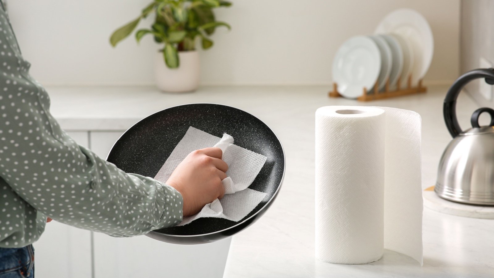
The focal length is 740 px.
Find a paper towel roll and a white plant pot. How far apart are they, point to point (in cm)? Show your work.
Paper towel roll: pixel (367, 183), depth ≈ 115.5 cm
White plant pot: pixel (179, 73), depth ≈ 225.4 cm
Difference in the image plane ≈ 47.6 cm
Depth difference = 225.4 - 115.5 = 109.9 cm
Total distance = √(difference in the image plane² + depth difference²) = √(47.6² + 109.9²) = 119.8 cm
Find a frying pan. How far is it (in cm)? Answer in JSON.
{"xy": [215, 122], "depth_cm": 125.4}
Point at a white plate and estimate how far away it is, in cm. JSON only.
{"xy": [413, 35], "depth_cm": 221.3}
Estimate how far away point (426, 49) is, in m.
2.177
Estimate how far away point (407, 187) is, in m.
1.181
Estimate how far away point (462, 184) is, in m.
1.330
